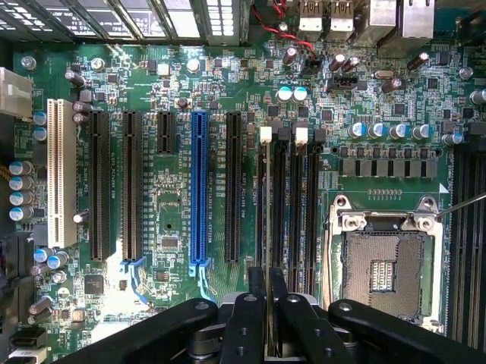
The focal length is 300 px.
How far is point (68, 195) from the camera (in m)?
0.17
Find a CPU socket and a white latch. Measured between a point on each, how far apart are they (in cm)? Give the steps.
CPU socket: pixel (383, 265), depth ~ 18.8 cm
White latch: pixel (265, 135), depth ~ 16.8 cm
Offset across the image ~ 11.0 cm
Depth offset = 18.8 - 16.8 = 2.0 cm
Straight-line distance = sqrt(offset across the image**2 + depth offset**2) = sqrt(11.0**2 + 2.0**2) = 11.2 cm
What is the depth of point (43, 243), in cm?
18.0
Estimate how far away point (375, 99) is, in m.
0.19
